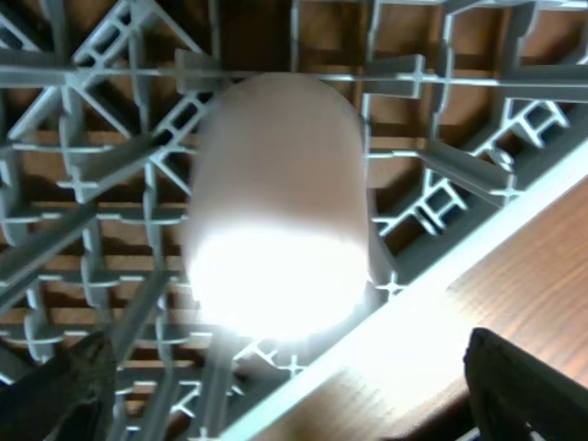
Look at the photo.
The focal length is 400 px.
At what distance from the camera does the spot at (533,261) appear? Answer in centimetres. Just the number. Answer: 25.8
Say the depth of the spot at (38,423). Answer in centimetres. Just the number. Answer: 6.1
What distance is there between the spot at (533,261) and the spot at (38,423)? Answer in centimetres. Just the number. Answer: 27.8
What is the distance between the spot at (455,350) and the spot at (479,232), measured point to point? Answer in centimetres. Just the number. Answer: 13.8
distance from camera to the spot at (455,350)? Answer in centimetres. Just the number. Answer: 8.9
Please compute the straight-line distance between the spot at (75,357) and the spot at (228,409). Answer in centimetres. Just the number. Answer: 20.7
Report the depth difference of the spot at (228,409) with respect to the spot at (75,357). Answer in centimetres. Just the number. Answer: 18.3
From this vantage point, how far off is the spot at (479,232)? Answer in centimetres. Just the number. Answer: 21.1
